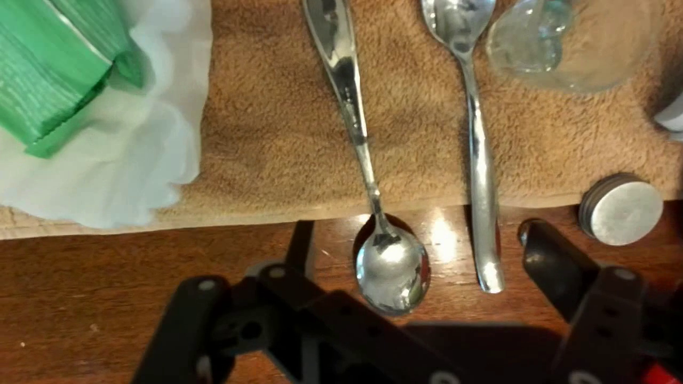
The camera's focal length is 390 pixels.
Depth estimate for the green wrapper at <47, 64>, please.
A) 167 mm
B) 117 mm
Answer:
A
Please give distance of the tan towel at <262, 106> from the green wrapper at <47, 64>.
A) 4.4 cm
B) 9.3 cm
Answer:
B
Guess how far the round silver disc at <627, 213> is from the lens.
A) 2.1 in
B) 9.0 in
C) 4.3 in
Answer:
B
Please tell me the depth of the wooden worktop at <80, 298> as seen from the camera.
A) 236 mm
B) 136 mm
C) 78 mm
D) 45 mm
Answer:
A
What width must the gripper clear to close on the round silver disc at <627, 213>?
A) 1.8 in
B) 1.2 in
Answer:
A
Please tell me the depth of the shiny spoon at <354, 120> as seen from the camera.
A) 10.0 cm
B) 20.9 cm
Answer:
B
